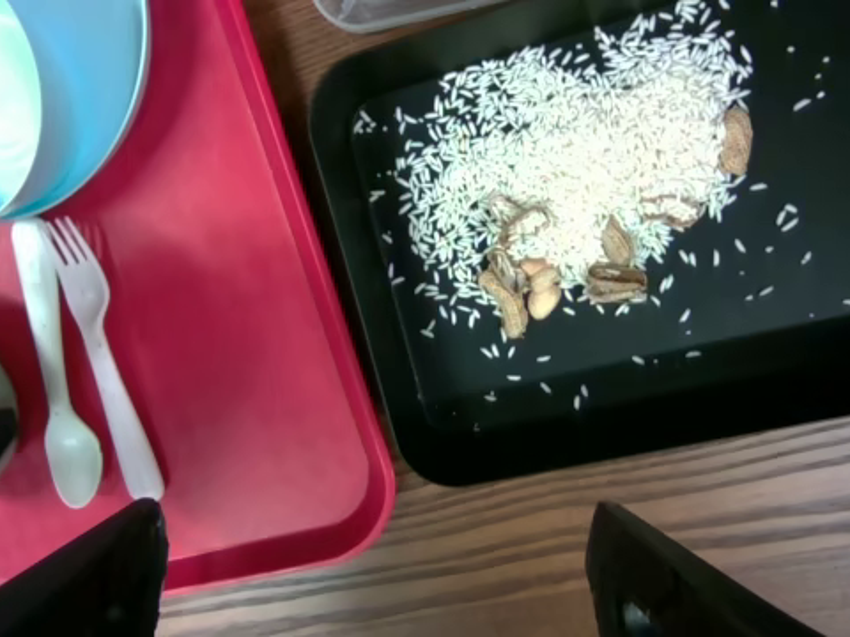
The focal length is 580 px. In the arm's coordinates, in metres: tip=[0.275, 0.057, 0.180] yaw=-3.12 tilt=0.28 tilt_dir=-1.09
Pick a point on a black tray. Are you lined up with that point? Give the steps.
Black tray: pixel (808, 360)
Going straight down, the gripper lands at: (426, 320)
Offset right in the image: about 0.172 m
Offset up in the image: about -0.012 m
Image right, in the arm's axes = (cos(yaw), sin(yaw)) = (cos(-3.12), sin(-3.12)) = (-1.000, -0.022)
Image up, in the arm's axes = (-sin(yaw), cos(yaw)) = (0.022, -1.000)
Move = offset right * image right + offset up * image up = 0.172 * (-1.000, -0.022) + (-0.012) * (0.022, -1.000) = (-0.172, 0.008) m
Target = tip + move = (0.275, 0.057) + (-0.172, 0.008) = (0.103, 0.065) m
Distance to move = sqrt((-0.172)^2 + 0.008^2) = 0.172 m
Lined up (within 0.02 m)? 0.172 >= 0.02, so no
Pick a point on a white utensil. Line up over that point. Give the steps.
White utensil: pixel (75, 262)
Going straight down, the gripper lands at: (426, 320)
Offset right in the image: about -0.180 m
Offset up in the image: about 0.026 m
Image right, in the arm's axes = (cos(yaw), sin(yaw)) = (cos(-3.12), sin(-3.12)) = (-1.000, -0.022)
Image up, in the arm's axes = (-sin(yaw), cos(yaw)) = (0.022, -1.000)
Move = offset right * image right + offset up * image up = -0.180 * (-1.000, -0.022) + 0.026 * (0.022, -1.000) = (0.181, -0.022) m
Target = tip + move = (0.275, 0.057) + (0.181, -0.022) = (0.456, 0.035) m
Distance to move = sqrt(0.181^2 + (-0.022)^2) = 0.182 m
Already lined up (within 0.02 m)? 0.182 >= 0.02, so no
